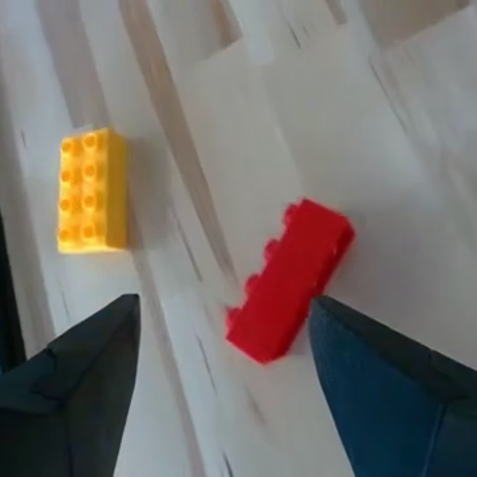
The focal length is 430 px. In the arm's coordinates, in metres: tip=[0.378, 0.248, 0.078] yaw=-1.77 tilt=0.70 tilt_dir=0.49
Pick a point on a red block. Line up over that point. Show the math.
Red block: pixel (290, 277)
Where the gripper would land: (292, 317)
Gap right in the image ≈ 0.000 m
Gap up in the image ≈ 0.015 m
Image right, in the arm's axes = (cos(yaw), sin(yaw)) = (cos(-1.77), sin(-1.77)) = (-0.198, -0.980)
Image up, in the arm's axes = (-sin(yaw), cos(yaw)) = (0.980, -0.198)
Move = gap right · image right + gap up · image up = 0.000 · (-0.198, -0.980) + 0.015 · (0.980, -0.198) = (0.015, -0.003) m
New position = tip + move = (0.378, 0.248) + (0.015, -0.003) = (0.393, 0.245) m
Distance to move = √(0.015² + (-0.003)²) = 0.015 m
Lined up before moving (within 0.02 m)? 0.015 < 0.02, so yes
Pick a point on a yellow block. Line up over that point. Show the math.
Yellow block: pixel (92, 190)
Where the gripper would land: (292, 317)
Gap right in the image ≈ -0.105 m
Gap up in the image ≈ 0.066 m
Image right, in the arm's axes = (cos(yaw), sin(yaw)) = (cos(-1.77), sin(-1.77)) = (-0.198, -0.980)
Image up, in the arm's axes = (-sin(yaw), cos(yaw)) = (0.980, -0.198)
Move = gap right · image right + gap up · image up = -0.105 · (-0.198, -0.980) + 0.066 · (0.980, -0.198) = (0.085, 0.090) m
New position = tip + move = (0.378, 0.248) + (0.085, 0.090) = (0.463, 0.338) m
Distance to move = √(0.085² + 0.090²) = 0.124 m
Lined up before moving (within 0.02 m)? 0.124 ≥ 0.02, so no
